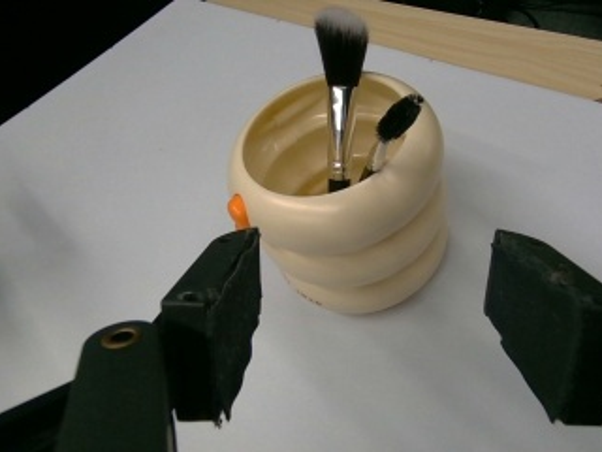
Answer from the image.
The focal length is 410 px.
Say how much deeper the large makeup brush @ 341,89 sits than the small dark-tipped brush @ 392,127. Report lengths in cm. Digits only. 4.0
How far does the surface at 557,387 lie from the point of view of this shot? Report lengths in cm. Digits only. 7.0
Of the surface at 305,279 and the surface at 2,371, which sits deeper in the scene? surface at 2,371
